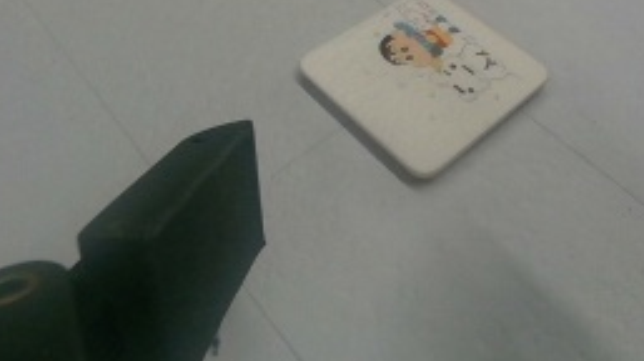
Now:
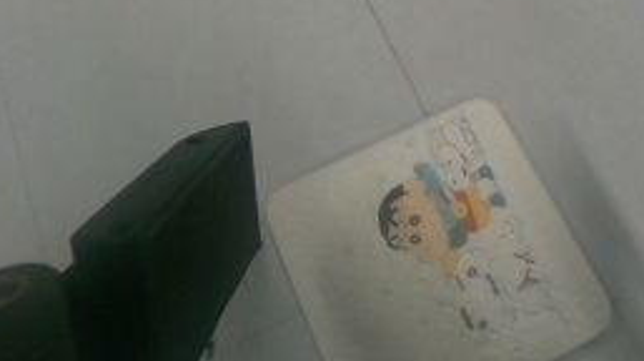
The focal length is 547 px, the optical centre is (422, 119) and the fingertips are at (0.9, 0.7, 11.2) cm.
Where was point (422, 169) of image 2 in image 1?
[399, 25]
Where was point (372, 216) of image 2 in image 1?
[375, 53]
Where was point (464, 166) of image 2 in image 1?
[426, 18]
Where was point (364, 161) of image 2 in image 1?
[359, 28]
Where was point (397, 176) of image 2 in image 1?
[384, 31]
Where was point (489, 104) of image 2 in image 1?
out of view
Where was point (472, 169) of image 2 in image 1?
[431, 19]
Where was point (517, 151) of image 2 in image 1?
[455, 7]
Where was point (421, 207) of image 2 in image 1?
[406, 42]
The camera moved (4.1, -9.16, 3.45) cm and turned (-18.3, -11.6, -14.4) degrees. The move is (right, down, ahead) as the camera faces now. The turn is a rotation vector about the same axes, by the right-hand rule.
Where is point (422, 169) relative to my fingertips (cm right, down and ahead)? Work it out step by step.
In image 1: (399, 25)
Lens distortion: small
Corrected for the turn = (399, 25) rotated by (18.3, 11.6, 14.4) degrees = (566, -163)
Disparity in y = -163 - 169 = -332 px
Pixels from centre = -163 - 119 = -282 px
Depth = (focal length · move down - pixels from centre · move ahead) / disparity = (547 · (-9.16) - (-282) · 3.45) / (-332) = (-5010.52 - (-972.9)) / (-332) = -4037.62 / (-332) = 12.2 cm
Right of the camera = (x - centre x) · depth / focal length = (422 - 422) · 12.2 / 547 = 0.0 cm
Down from the camera = (y - centre y) · depth / focal length = (169 - 119) · 12.2 / 547 = 1.1 cm
Offset = (right, down, depth) - fingertips = (0.0, 1.1, 12.2) - (0.9, 0.7, 11.2) = (-0.9, 0.4, 1.0) cm
Between the fingers? maybe
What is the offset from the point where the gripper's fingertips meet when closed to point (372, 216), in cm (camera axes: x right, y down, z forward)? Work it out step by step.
In image 1: (375, 53)
Lens distortion: small
Corrected for the turn = (375, 53) rotated by (18.3, 11.6, 14.4) degrees = (530, -134)
Disparity in y = -134 - 216 = -350 px
Pixels from centre = -134 - 119 = -253 px
Depth = (focal length · move down - pixels from centre · move ahead) / disparity = (547 · (-9.16) - (-253) · 3.45) / (-350) = (-5010.52 - (-872.85)) / (-350) = -4137.67 / (-350) = 11.8 cm
Right of the camera = (x - centre x) · depth / focal length = (372 - 422) · 11.8 / 547 = -1.1 cm
Down from the camera = (y - centre y) · depth / focal length = (216 - 119) · 11.8 / 547 = 2.1 cm
Offset = (right, down, depth) - fingertips = (-1.1, 2.1, 11.8) - (0.9, 0.7, 11.2) = (-2.0, 1.4, 0.6) cm
Between the fingers? maybe
